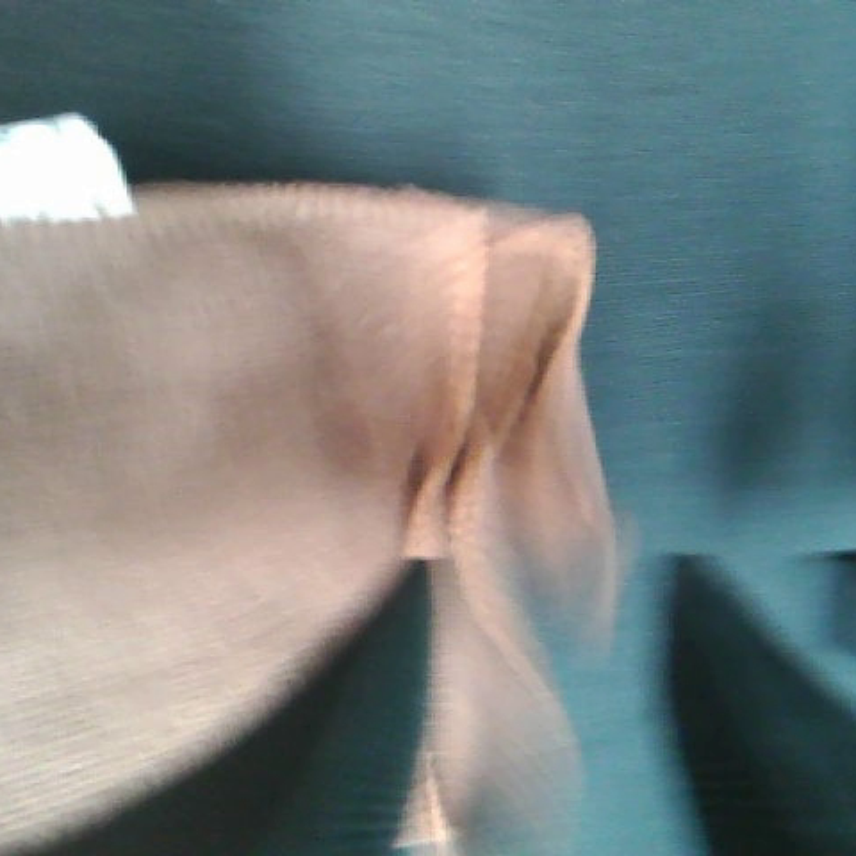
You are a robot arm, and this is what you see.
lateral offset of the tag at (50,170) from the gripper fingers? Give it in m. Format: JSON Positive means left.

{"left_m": 0.082}

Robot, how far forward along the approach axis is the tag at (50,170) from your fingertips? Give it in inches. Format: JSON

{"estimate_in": 2.0}

